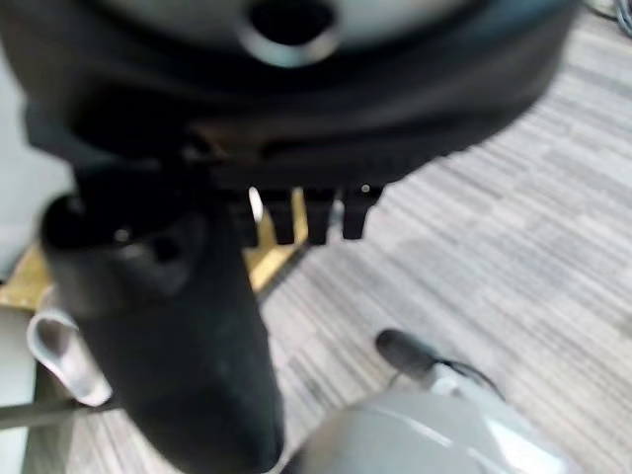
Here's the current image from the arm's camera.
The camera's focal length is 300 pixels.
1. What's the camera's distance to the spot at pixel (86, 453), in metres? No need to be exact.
around 0.65 m
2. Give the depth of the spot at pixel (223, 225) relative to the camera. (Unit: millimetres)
around 58 mm
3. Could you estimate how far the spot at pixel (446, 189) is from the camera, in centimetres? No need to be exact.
around 59 cm
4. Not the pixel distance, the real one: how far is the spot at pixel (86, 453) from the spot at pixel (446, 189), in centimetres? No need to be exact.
around 95 cm
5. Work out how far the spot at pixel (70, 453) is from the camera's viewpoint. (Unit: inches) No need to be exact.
around 26 in
